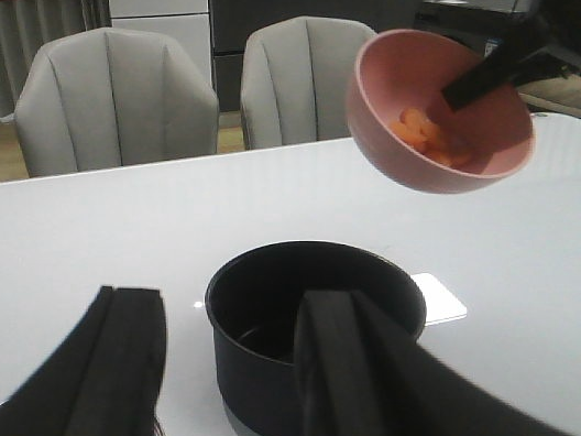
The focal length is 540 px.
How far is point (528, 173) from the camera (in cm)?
83.3
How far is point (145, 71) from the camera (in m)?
1.342
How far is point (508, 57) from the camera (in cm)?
35.5
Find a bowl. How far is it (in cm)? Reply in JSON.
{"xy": [403, 67], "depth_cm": 41.0}
